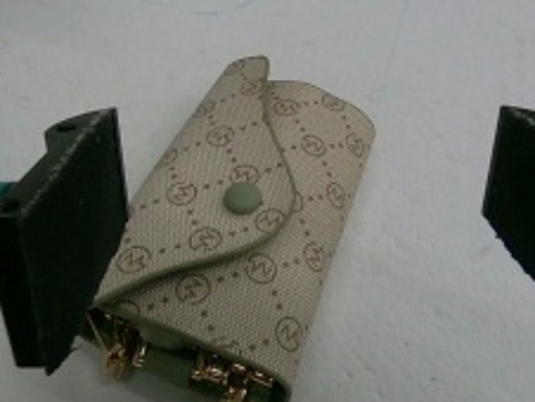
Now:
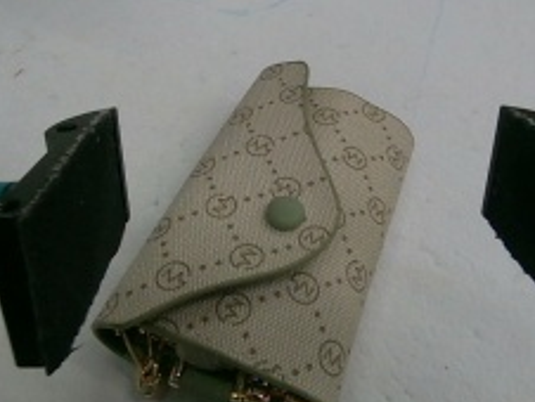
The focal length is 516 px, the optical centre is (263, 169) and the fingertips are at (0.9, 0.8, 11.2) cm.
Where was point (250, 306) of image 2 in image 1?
[209, 287]
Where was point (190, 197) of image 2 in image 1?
[152, 186]
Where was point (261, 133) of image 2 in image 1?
[222, 124]
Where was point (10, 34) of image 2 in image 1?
out of view
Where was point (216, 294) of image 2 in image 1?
[176, 275]
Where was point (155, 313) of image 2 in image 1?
[116, 294]
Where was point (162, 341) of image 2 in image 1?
[128, 325]
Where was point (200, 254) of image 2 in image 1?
[160, 238]
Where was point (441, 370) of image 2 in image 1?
[401, 346]
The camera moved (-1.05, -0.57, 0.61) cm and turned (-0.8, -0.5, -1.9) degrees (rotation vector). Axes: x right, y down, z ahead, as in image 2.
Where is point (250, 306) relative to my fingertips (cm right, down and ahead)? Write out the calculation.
Same point in image 1: (209, 287)
Lens distortion: small
With the camera's turn undone = (209, 287) rotated by (0.8, 0.5, 1.9) degrees = (210, 278)
Shift in x = 210 - 250 = -40 px
Pixels from centre = 210 - 263 = -53 px
Depth = (focal length · move right - pixels from centre · move ahead) / shift = (516 · (-1.05) - (-53) · 0.61) / (-40) = (-541.8 - (-32.33)) / (-40) = -509.47 / (-40) = 12.7 cm
Right of the camera = (x - centre x) · depth / focal length = (250 - 263) · 12.7 / 516 = -0.3 cm
Down from the camera = (y - centre y) · depth / focal length = (306 - 169) · 12.7 / 516 = 3.4 cm
Offset = (right, down, depth) - fingertips = (-0.3, 3.4, 12.7) - (0.9, 0.8, 11.2) = (-1.2, 2.6, 1.5) cm
Between the fingers? no
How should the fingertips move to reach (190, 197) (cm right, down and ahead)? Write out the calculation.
Same point in image 1: (152, 186)
Lens distortion: small
With the camera's turn undone = (152, 186) rotated by (0.8, 0.5, 1.9) degrees = (156, 175)
Shift in x = 156 - 190 = -34 px
Pixels from centre = 156 - 263 = -107 px
Depth = (focal length · move right - pixels from centre · move ahead) / shift = (516 · (-1.05) - (-107) · 0.61) / (-34) = (-541.8 - (-65.27)) / (-34) = -476.53 / (-34) = 14.0 cm
Right of the camera = (x - centre x) · depth / focal length = (190 - 263) · 14.0 / 516 = -2.0 cm
Down from the camera = (y - centre y) · depth / focal length = (197 - 169) · 14.0 / 516 = 0.8 cm
Offset = (right, down, depth) - fingertips = (-2.0, 0.8, 14.0) - (0.9, 0.8, 11.2) = (-2.9, 0.0, 2.8) cm
Between the fingers? no
